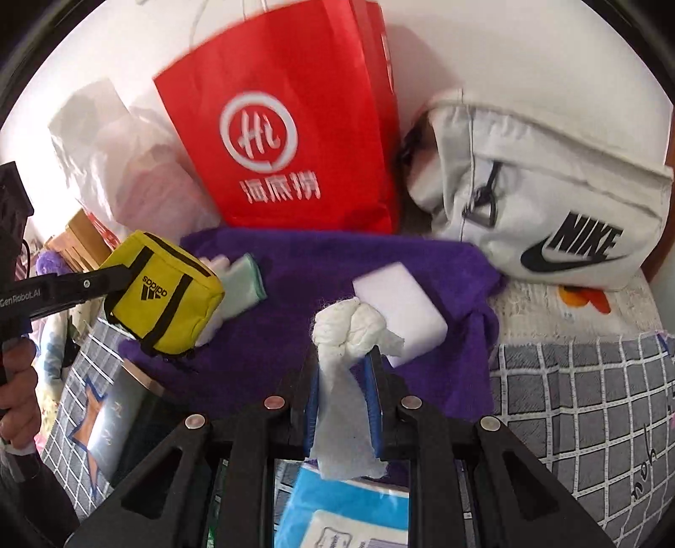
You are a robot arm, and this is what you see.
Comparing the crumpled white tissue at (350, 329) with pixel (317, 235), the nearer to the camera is the crumpled white tissue at (350, 329).
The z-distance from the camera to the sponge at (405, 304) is 20.6 cm.
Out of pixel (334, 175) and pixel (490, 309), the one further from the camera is pixel (334, 175).
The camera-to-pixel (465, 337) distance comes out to 18.4 cm.
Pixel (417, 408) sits 7.5 cm from the camera.
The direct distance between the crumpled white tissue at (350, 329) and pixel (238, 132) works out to 22.0 cm.
